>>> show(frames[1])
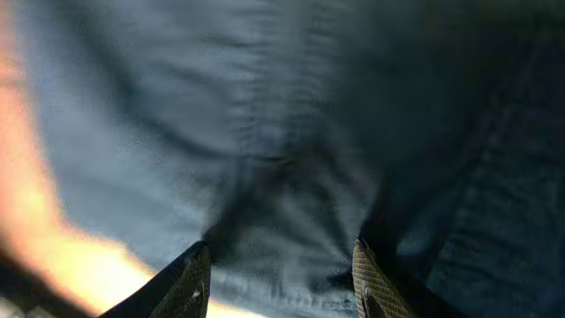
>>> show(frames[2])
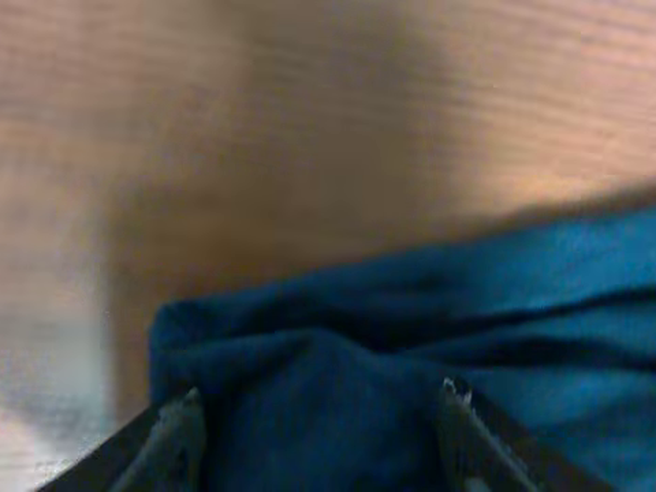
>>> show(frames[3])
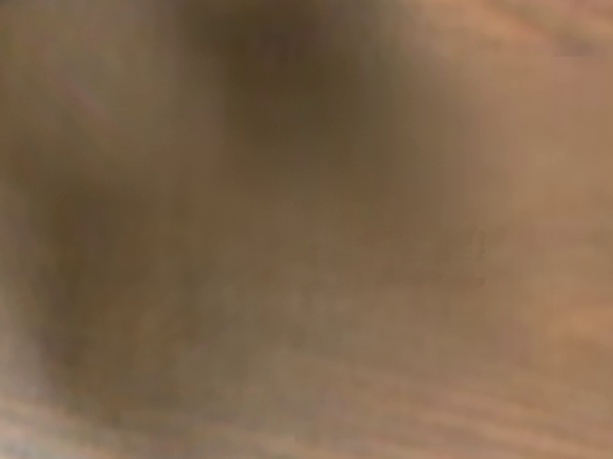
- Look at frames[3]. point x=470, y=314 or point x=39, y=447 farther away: Point x=470, y=314.
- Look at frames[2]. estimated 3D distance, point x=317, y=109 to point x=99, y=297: 3 in.
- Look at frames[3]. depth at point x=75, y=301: 10 in.
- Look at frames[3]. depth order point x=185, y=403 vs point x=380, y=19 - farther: Point x=380, y=19.
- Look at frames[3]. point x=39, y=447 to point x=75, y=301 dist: 2 in.
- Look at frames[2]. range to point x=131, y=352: 4 in.
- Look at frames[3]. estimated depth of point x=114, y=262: 11 in.
